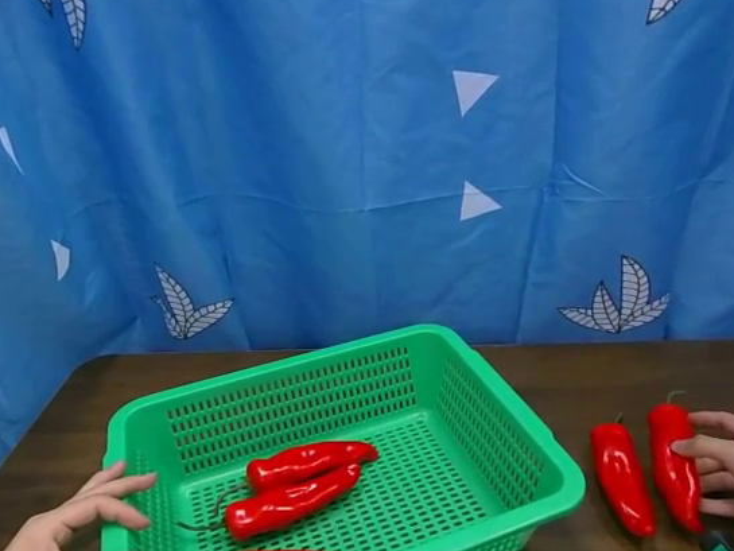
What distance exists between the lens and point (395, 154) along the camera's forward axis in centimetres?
66.9

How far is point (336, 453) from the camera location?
0.608m

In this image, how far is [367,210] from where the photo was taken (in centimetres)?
68.7

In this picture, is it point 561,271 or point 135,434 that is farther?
point 561,271

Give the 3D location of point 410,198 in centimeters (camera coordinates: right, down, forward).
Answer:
(4.9, -9.7, 69.9)

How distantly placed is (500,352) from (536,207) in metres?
0.251

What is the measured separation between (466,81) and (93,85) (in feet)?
1.309

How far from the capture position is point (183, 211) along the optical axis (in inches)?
28.77

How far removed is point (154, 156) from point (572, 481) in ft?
1.793

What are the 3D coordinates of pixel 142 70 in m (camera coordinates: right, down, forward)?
(-0.239, -0.243, 0.646)

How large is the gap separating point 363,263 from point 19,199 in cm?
36.7

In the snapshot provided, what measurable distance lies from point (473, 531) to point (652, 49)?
0.500m

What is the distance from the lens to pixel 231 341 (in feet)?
2.704

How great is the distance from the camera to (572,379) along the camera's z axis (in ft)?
2.495

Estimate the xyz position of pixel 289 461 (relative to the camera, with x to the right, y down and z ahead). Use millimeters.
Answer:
(-74, 197, 605)

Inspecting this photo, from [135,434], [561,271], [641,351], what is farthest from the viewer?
[641,351]

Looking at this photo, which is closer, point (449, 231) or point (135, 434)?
point (135, 434)

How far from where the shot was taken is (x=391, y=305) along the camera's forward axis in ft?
2.558

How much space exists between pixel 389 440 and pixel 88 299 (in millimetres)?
401

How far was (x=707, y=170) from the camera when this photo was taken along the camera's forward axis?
0.675 meters

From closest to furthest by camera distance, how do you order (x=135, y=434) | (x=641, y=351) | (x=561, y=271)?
(x=135, y=434) < (x=561, y=271) < (x=641, y=351)

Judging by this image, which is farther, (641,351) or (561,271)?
(641,351)

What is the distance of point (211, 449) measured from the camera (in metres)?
0.629
